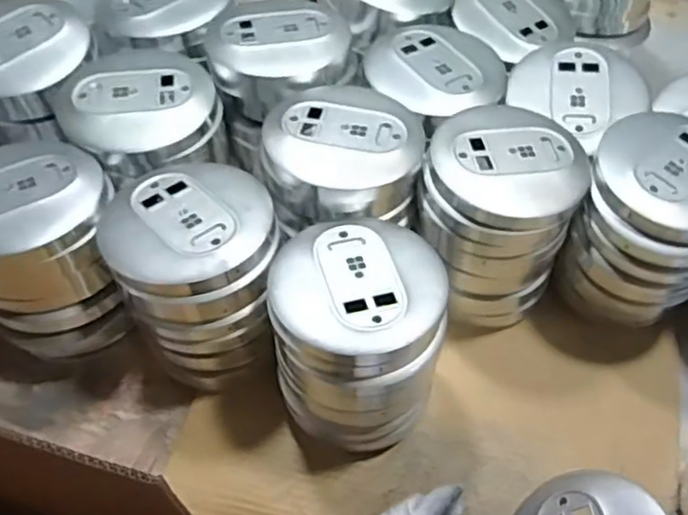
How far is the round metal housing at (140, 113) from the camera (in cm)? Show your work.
Edges: (53, 109), (223, 109)
True size ≈ 15.8 cm
Size in pixels = 223 - 53 = 170 px
Focal length ≈ 640 px
Depth = focal length * true size / size in pixels = 640 * 15.8 / 170 = 59.5 cm
